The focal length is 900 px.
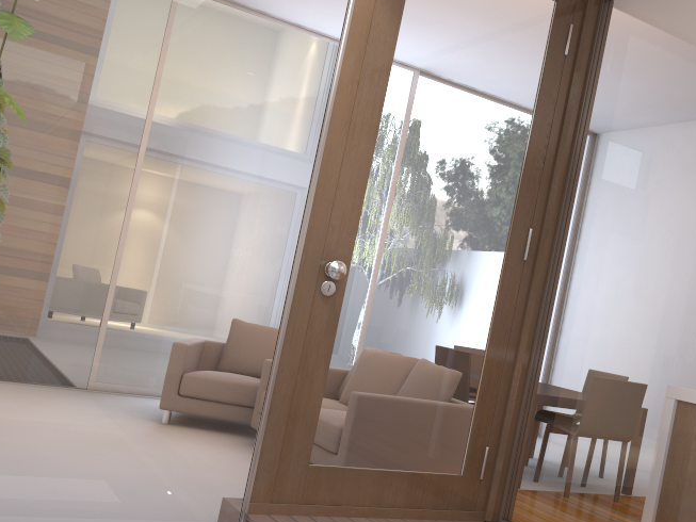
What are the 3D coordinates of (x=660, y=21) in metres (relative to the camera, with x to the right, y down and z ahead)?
(1.28, -1.01, 3.63)

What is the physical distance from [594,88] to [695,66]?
648 millimetres

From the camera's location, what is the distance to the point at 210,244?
3454mm

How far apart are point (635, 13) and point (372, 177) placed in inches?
53.4

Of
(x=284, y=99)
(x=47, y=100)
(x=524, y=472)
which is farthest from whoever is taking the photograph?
(x=524, y=472)

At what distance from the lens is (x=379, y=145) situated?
3698 mm

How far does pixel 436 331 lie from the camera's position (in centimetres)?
383

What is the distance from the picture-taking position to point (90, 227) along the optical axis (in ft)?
10.8

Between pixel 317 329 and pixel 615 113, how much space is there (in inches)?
61.3

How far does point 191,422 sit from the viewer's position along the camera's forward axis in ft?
11.3

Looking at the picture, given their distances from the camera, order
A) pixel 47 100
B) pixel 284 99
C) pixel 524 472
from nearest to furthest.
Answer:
1. pixel 47 100
2. pixel 284 99
3. pixel 524 472

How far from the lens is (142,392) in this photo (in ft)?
11.1

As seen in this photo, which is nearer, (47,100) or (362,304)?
(47,100)

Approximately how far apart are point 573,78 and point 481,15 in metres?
0.53

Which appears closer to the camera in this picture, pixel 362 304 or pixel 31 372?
pixel 31 372

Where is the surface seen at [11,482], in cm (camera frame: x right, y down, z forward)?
(-107, 74, 324)

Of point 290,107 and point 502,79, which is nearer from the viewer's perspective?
point 290,107

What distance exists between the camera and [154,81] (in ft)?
11.0

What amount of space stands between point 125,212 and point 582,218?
1.83 meters

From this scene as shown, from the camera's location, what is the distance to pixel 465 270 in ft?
12.7

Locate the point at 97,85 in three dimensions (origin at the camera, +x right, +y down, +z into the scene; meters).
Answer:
(-0.82, -0.58, 3.30)

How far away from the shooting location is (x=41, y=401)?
3261 millimetres

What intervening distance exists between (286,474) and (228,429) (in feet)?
0.97
